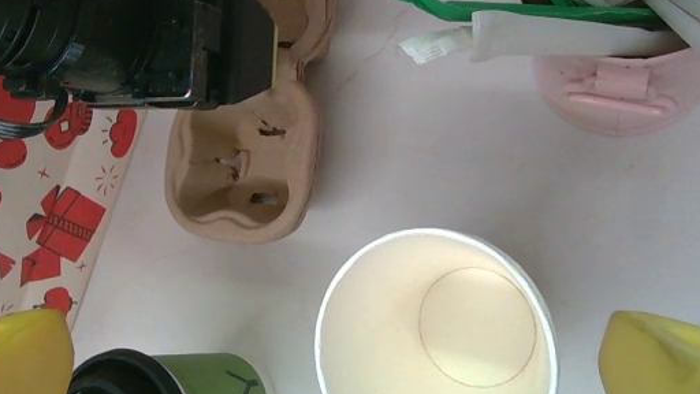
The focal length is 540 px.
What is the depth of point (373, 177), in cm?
35.0
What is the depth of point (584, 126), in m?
0.298
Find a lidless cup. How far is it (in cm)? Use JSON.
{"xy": [439, 353], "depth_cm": 28.8}
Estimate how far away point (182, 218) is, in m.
0.341
